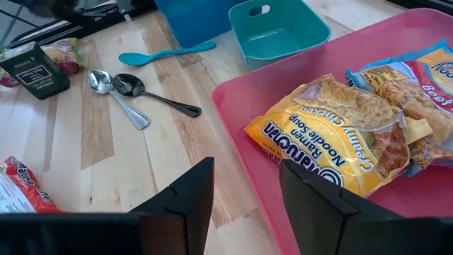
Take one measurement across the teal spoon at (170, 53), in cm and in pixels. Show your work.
True size ≈ 16.8 cm
Opposite edges: (120, 61), (212, 48)
Apparent size = √((212 − 120)² + (61 − 48)²) = 93 px
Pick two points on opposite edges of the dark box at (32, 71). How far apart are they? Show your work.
True size ≈ 6.5 cm
Opposite edges: (20, 84), (49, 57)
Apparent size = √((49 − 20)² + (84 − 57)²) = 40 px
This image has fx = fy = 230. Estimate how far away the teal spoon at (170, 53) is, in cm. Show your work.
Distance from the camera = focal length × true size / apparent size = 230 × 16.8 / 93 = 41.5 cm
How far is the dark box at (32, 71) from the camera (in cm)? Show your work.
Distance from the camera = focal length × true size / apparent size = 230 × 6.5 / 40 = 37.4 cm
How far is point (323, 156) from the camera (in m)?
0.19
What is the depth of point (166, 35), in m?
0.47
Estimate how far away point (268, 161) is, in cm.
24.5
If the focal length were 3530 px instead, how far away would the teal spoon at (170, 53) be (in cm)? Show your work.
Distance from the camera = focal length × true size / apparent size = 3530 × 16.8 / 93 = 637.7 cm
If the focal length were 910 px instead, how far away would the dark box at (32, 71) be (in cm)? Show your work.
Distance from the camera = focal length × true size / apparent size = 910 × 6.5 / 40 = 147.9 cm
